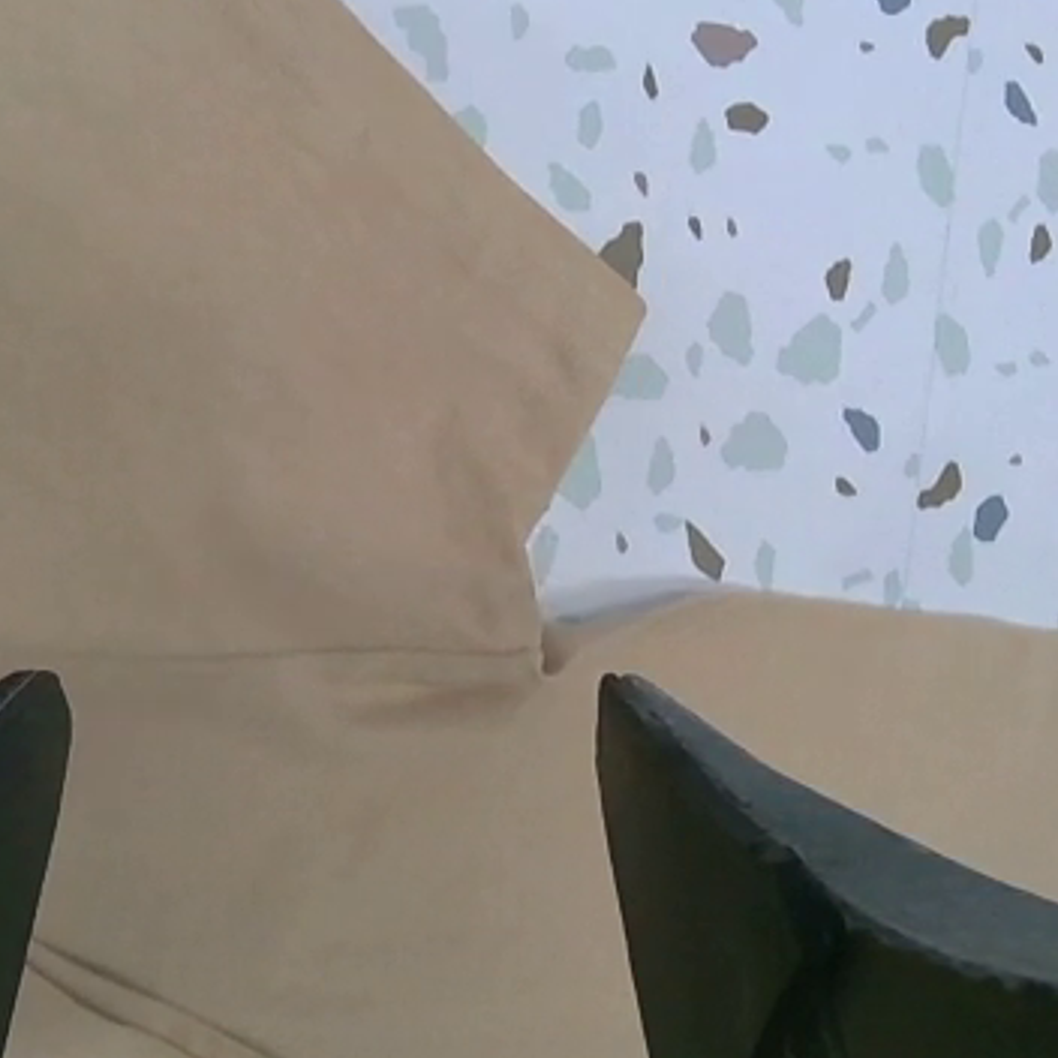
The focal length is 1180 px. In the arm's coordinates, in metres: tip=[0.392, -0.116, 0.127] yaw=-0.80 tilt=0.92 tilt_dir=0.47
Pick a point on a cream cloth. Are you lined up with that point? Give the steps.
Cream cloth: pixel (103, 338)
Where the gripper would land if it went straight down: (155, 628)
Offset right in the image: about -0.012 m
Offset up in the image: about 0.062 m
Image right, in the arm's axes = (cos(yaw), sin(yaw)) = (cos(-0.80), sin(-0.80)) = (0.697, -0.717)
Image up, in the arm's axes = (-sin(yaw), cos(yaw)) = (0.717, 0.697)
Move = offset right * image right + offset up * image up = -0.012 * (0.697, -0.717) + 0.062 * (0.717, 0.697) = (0.036, 0.052) m
New position = tip + move = (0.392, -0.116) + (0.036, 0.052) = (0.428, -0.064) m
Length of the move = sqrt(0.036^2 + 0.052^2) = 0.063 m
Lined up (within 0.02 m)? 0.063 >= 0.02, so no
